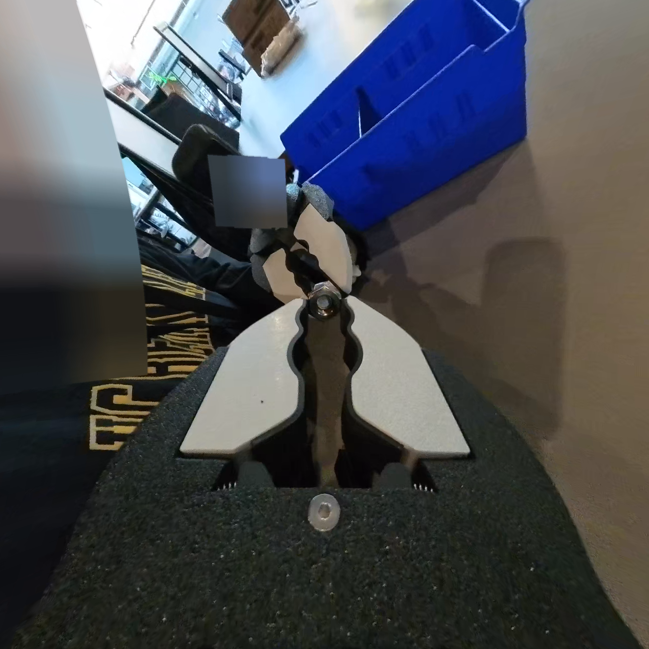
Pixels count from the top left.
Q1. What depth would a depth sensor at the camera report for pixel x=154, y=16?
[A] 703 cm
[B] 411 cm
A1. B

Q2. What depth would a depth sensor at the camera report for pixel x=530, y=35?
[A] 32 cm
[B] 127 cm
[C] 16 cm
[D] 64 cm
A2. A

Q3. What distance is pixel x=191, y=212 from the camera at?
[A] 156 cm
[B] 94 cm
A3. B

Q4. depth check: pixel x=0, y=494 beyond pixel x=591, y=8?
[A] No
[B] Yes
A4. A

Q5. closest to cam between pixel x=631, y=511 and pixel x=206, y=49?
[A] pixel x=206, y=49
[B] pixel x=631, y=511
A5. B

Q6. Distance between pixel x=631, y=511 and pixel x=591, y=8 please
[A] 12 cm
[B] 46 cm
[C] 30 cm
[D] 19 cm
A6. B

